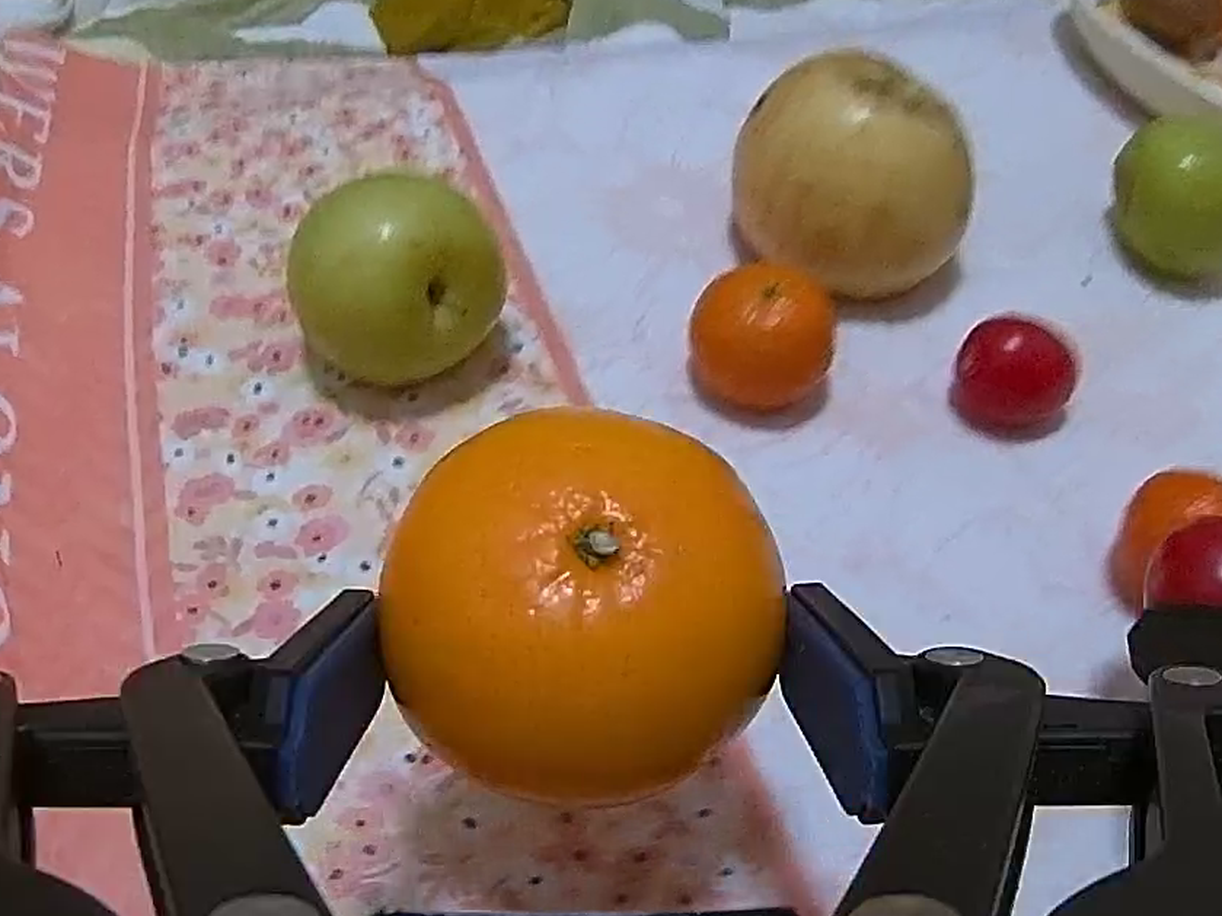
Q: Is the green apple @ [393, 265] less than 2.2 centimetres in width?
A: no
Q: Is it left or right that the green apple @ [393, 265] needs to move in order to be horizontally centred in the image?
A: right
